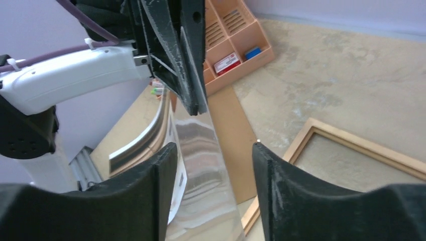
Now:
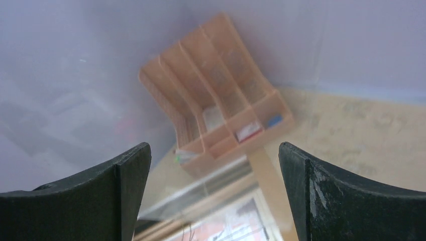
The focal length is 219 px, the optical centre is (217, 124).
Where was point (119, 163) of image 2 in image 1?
on the gripper
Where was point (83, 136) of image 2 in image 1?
hidden
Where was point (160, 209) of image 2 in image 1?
[139, 139]
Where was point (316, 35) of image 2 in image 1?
out of view
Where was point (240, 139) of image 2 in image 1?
[217, 71]
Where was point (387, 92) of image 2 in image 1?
[368, 24]
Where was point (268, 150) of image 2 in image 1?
[245, 83]
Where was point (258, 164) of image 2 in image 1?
[234, 97]
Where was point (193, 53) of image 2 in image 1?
out of view
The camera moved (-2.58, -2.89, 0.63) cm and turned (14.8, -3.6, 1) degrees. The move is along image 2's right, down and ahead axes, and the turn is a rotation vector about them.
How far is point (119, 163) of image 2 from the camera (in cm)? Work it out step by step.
In image 1: it moves with the camera, so can't triangulate
Depth ≈ 10.2 cm
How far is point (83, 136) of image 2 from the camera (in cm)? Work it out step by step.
In image 1: hidden, so can't triangulate
Depth ≈ 67.5 cm
